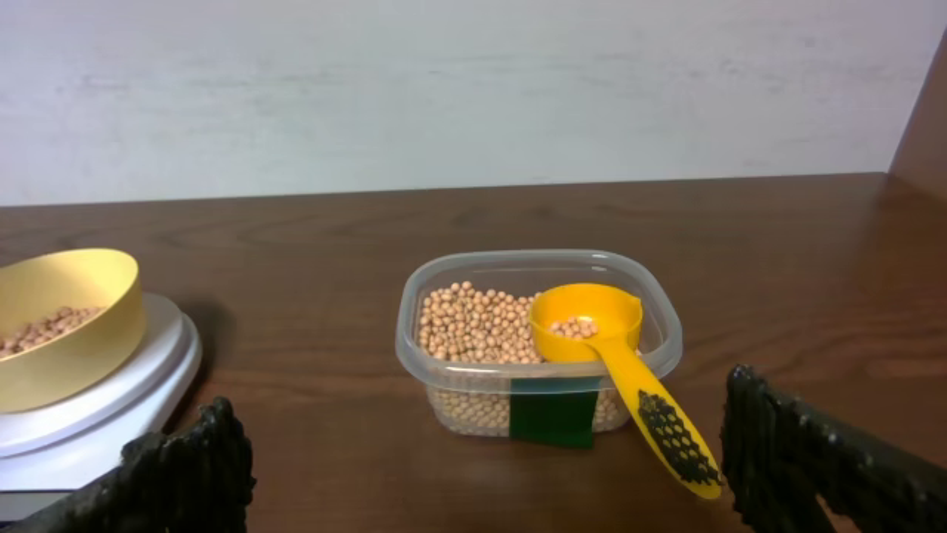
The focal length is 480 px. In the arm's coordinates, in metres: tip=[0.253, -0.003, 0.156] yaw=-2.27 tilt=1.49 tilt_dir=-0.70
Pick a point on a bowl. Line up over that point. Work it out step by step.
Bowl: pixel (74, 348)
Going straight down, the gripper lands: below the picture
Error right in the picture ≈ -0.217 m
Error up in the picture ≈ 0.135 m
Picture right, in the arm's axes = (cos(yaw), sin(yaw)) = (cos(-2.27), sin(-2.27)) = (-0.644, -0.765)
Picture up, in the arm's axes = (-sin(yaw), cos(yaw)) = (0.765, -0.644)
Move = error right * picture right + error up * picture up = -0.217 * (-0.644, -0.765) + 0.135 * (0.765, -0.644) = (0.243, 0.079) m
Target = tip + move = (0.253, -0.003) + (0.243, 0.079) = (0.496, 0.076) m
Length of the move = sqrt(0.243^2 + 0.079^2) = 0.256 m
Lined up before the move (within 0.02 m)? 0.256 >= 0.02, so no
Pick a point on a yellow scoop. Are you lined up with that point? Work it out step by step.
Yellow scoop: pixel (622, 369)
Going straight down, the gripper lands: below the picture
Error right in the picture ≈ 0.072 m
Error up in the picture ≈ 0.110 m
Picture right, in the arm's axes = (cos(yaw), sin(yaw)) = (cos(-2.27), sin(-2.27)) = (-0.644, -0.765)
Picture up, in the arm's axes = (-sin(yaw), cos(yaw)) = (0.765, -0.644)
Move = error right * picture right + error up * picture up = 0.072 * (-0.644, -0.765) + 0.110 * (0.765, -0.644) = (0.038, -0.126) m
Target = tip + move = (0.253, -0.003) + (0.038, -0.126) = (0.291, -0.129) m
Length of the move = sqrt(0.038^2 + (-0.126)^2) = 0.132 m
Lined up (within 0.02 m)? 0.132 >= 0.02, so no
